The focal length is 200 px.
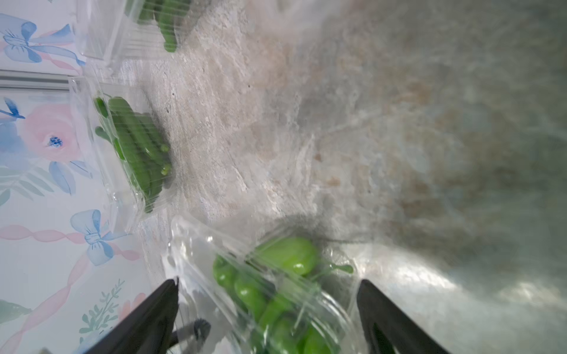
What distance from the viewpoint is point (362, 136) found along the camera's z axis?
0.109 m

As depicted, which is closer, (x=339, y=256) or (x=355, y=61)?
(x=355, y=61)

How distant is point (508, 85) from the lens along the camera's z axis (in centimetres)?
7.3

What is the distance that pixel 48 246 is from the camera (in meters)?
0.468

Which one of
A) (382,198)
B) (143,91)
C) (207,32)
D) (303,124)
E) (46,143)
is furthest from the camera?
(46,143)

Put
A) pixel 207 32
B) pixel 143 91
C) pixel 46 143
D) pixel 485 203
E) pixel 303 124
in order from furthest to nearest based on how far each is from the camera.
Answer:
1. pixel 46 143
2. pixel 143 91
3. pixel 207 32
4. pixel 303 124
5. pixel 485 203

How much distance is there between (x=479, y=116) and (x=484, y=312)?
84 millimetres

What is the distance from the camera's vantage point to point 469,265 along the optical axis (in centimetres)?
9.2

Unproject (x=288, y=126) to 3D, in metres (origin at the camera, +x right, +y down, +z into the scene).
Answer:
(0.011, -0.033, 0.138)

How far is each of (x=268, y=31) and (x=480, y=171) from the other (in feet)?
0.443

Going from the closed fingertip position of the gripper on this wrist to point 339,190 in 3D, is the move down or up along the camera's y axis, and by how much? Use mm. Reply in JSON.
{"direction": "up", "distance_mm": 43}

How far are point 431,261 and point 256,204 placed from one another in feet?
0.407

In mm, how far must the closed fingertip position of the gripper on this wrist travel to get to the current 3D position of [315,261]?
50

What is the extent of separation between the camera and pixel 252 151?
167 millimetres

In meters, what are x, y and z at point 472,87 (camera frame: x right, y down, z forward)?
(0.080, -0.033, 0.079)

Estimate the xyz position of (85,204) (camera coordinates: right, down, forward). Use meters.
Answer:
(-0.497, 0.069, 0.528)

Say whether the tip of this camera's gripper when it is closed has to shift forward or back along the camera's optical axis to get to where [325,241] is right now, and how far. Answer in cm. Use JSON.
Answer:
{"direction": "forward", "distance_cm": 4.4}

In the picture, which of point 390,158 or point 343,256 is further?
point 343,256

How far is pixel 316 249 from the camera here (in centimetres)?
14.2

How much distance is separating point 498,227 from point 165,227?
0.391 metres

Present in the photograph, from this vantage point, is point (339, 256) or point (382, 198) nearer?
point (382, 198)

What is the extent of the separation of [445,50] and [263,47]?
10.2cm

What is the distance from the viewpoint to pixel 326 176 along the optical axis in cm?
12.8

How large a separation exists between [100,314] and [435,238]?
0.738 meters

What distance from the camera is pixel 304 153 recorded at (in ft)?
0.445

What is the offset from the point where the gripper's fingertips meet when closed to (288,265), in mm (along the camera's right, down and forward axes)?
(10, 5, 37)

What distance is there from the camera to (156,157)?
0.246 metres
